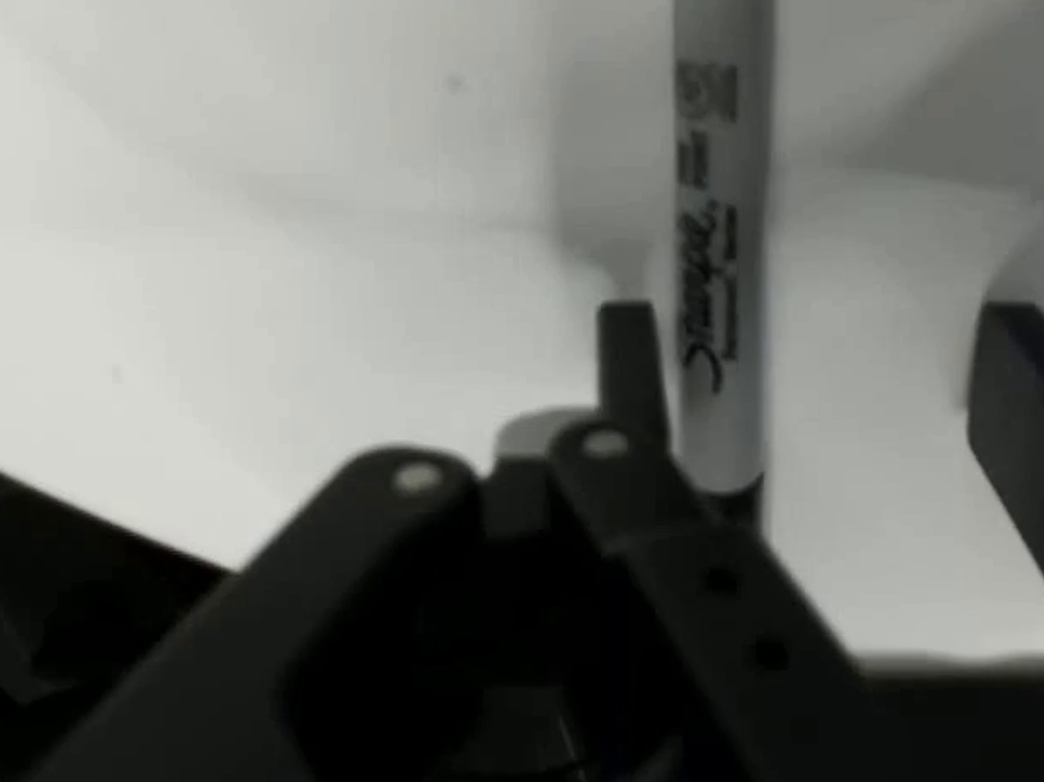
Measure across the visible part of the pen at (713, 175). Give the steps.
True size ≈ 1.2 cm
Opposite edges: (674, 175), (770, 176)
Size in pixels = √((770 − 674)² + (176 − 175)²) = 96 px
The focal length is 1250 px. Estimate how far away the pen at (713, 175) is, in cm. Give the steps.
Depth = focal length × true size / size in pixels = 1250 × 1.2 / 96 = 15.6 cm
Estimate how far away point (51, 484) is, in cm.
21.6
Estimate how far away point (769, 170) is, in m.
0.161
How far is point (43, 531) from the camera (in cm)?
134.1
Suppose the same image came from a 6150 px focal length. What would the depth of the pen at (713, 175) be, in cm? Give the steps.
Depth = focal length × true size / size in pixels = 6150 × 1.2 / 96 = 76.9 cm
